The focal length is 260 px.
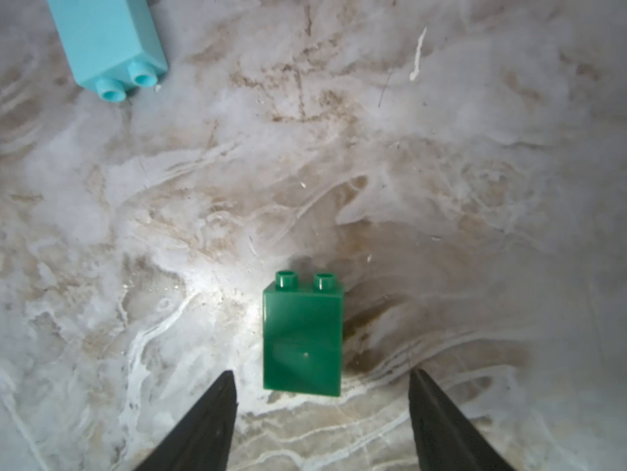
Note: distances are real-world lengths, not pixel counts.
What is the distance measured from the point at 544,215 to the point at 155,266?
16.8 cm

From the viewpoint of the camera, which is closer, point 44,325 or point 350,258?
point 350,258

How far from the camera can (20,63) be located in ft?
0.421

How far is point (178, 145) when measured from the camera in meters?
0.120

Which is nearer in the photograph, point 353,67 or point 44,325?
point 353,67

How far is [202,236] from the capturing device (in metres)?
0.122

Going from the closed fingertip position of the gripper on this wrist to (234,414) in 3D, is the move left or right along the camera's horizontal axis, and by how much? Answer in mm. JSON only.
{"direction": "left", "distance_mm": 33}

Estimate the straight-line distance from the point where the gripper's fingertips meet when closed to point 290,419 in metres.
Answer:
0.044

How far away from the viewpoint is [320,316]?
0.099 m

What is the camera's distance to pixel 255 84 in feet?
0.366

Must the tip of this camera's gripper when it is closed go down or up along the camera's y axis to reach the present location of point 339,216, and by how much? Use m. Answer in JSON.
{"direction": "up", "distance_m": 0.058}

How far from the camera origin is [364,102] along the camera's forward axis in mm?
105

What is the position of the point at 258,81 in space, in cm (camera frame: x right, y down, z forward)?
(-2.3, -6.0, 11.1)

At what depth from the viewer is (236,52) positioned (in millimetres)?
111

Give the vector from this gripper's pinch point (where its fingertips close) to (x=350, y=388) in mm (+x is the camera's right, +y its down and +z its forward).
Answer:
(12, 14, 23)

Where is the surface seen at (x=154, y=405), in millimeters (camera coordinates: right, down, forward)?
(-79, 79, 135)

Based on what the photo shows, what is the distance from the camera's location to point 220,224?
120 millimetres

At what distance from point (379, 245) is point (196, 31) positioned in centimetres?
11.4

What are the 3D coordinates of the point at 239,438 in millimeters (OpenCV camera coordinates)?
(-36, 91, 130)

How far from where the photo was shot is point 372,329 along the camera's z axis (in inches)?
4.48

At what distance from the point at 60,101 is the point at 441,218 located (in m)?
0.178

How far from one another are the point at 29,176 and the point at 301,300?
14.6 centimetres

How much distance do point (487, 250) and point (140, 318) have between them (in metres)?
0.159

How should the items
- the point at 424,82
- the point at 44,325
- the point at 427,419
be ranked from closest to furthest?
the point at 427,419 < the point at 424,82 < the point at 44,325

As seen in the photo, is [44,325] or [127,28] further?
[44,325]

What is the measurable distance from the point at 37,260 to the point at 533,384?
0.236 meters

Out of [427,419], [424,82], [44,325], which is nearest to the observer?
[427,419]
